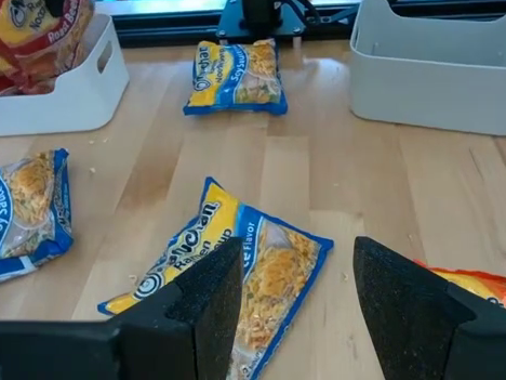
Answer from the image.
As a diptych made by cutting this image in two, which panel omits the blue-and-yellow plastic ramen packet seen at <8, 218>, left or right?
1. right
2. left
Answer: 1. right
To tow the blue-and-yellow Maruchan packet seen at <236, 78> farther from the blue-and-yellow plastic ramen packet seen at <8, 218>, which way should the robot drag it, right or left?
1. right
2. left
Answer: 1. right
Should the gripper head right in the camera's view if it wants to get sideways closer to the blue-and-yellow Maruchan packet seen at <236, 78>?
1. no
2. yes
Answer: 1. no
